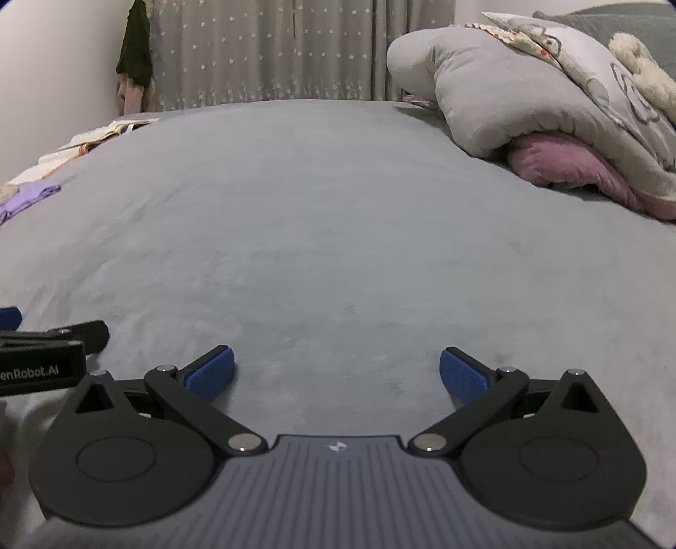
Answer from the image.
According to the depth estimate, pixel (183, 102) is one thousand nine hundred forty-nine millimetres from the camera.
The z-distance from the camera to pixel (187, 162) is four hundred twenty-five millimetres.
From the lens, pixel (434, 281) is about two hundred one millimetres away.
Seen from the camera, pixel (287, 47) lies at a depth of one thousand seven hundred fifty-two millimetres.
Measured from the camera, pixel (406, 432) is one hundred nineteen millimetres away.
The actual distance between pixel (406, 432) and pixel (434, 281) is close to one hundred eight millimetres.
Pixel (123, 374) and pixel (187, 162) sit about three hundred ninety millimetres from each other.
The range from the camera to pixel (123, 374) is one hundred thirty-two millimetres.
